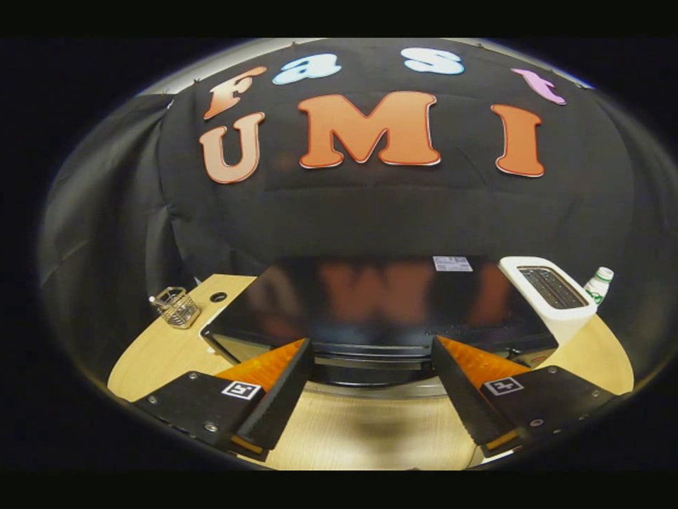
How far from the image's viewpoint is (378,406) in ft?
0.79

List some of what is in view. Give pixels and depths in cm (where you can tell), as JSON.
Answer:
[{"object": "toaster oven", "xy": [380, 304], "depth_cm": 22.8}, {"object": "small bottle", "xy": [599, 284]}, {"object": "little wire basket", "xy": [176, 307]}, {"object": "white slot toaster", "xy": [553, 297], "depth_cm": 23.2}, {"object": "pale sticker", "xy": [453, 264]}, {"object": "wooden table", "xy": [365, 432], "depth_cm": 21.3}]

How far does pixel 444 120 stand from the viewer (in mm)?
416

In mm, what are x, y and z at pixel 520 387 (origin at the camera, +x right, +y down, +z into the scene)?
(68, 60, 54)

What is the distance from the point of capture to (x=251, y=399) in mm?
67

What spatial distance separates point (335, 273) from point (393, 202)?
0.31m

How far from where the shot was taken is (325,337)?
0.19 m

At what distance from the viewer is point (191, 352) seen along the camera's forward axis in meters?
0.39

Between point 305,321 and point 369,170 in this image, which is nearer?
point 305,321

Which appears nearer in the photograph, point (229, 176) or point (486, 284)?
point (486, 284)

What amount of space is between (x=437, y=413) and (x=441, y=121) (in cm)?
64.6

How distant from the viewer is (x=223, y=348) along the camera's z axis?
21.6cm

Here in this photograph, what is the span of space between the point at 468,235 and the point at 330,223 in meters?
0.35

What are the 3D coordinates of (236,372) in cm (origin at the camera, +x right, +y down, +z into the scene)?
(-5.6, 6.8, 9.7)

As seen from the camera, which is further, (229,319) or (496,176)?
(496,176)

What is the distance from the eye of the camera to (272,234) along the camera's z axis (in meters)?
0.66

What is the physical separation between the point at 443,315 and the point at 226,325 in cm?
22.0

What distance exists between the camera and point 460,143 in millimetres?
430
